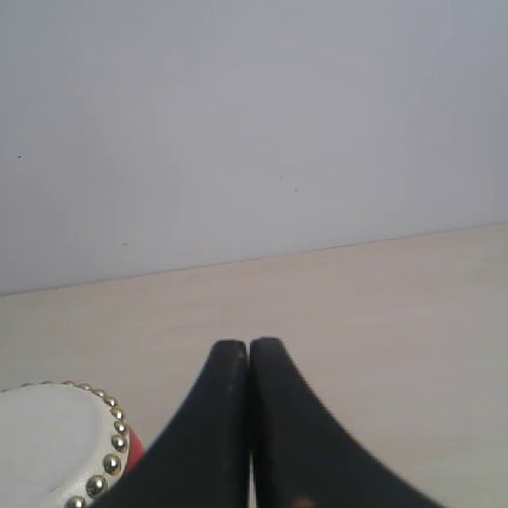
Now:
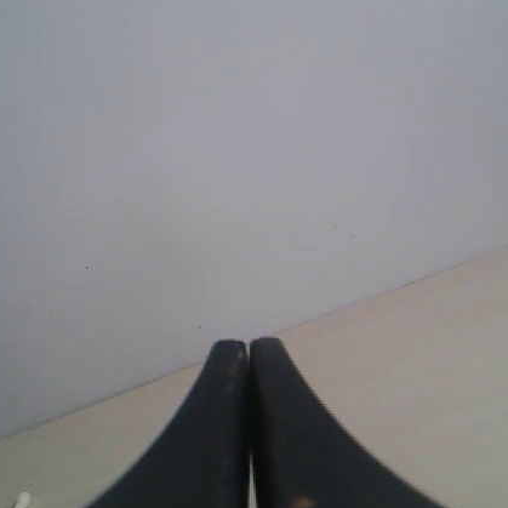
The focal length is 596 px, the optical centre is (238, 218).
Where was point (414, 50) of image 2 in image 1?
[404, 20]
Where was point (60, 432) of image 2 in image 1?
out of view
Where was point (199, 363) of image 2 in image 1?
[116, 280]
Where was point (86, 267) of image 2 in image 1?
[20, 156]
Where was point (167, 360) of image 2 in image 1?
[84, 270]
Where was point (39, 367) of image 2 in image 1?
out of view
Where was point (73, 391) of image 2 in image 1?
out of view
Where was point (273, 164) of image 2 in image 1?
[238, 99]
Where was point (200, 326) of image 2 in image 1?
[125, 244]
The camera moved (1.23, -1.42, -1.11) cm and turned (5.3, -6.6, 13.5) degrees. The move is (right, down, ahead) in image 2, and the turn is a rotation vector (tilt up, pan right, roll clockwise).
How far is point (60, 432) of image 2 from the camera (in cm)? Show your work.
Match in image 1: out of view, so can't triangulate
Depth by eye ≈ 70.2 cm
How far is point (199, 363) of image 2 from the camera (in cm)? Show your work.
Match in image 1: (116, 280)
Lens distortion: small
Without the rotation = (116, 280) rotated by (-5.3, 6.6, -13.5) degrees = (208, 354)
Shift in x = 208 - 199 = 9 px, too small to triangulate
Depth by eye ≈ 72.1 cm
